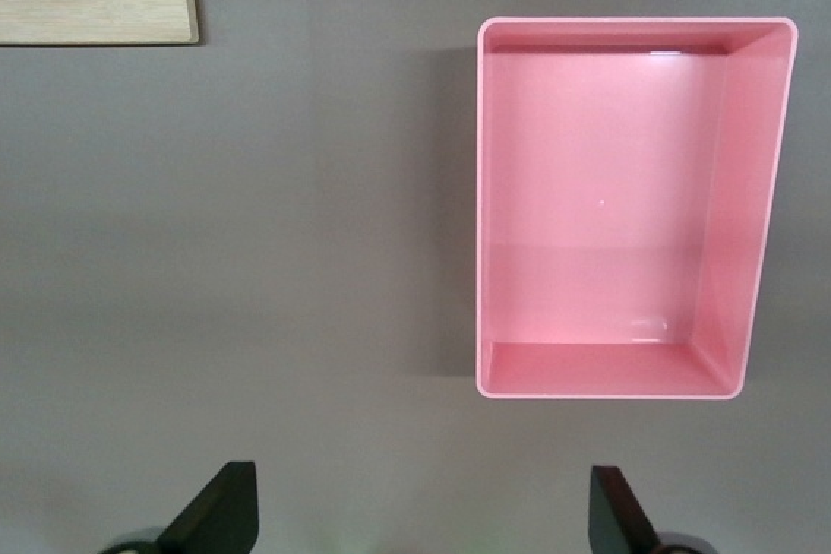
width of the pink bin	10.1 inches
sensor-to-pink bin distance	21.2 inches
